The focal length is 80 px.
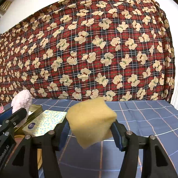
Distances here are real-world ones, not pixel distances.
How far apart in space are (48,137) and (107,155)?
0.515ft

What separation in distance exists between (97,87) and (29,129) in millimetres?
386

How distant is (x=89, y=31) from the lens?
1.207 feet

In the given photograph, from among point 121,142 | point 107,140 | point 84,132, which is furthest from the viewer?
point 107,140

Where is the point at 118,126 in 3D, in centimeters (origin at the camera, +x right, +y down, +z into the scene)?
(3.3, 4.2, 8.4)

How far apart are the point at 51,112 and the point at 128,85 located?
403 millimetres

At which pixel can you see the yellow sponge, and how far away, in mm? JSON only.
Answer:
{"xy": [91, 121], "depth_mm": 86}

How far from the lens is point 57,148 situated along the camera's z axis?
5.8 centimetres

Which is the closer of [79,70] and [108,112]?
[108,112]

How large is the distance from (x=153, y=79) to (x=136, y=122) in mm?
323

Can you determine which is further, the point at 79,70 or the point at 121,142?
the point at 79,70

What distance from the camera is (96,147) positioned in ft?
0.566

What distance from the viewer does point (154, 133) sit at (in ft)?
0.586

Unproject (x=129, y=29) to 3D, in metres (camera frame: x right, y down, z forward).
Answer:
(0.228, -0.345, 0.352)

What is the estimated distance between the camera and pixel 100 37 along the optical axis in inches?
15.14

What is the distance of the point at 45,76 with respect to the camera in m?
0.467

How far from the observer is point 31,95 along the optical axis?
0.139 meters

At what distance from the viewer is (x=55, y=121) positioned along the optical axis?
201 millimetres
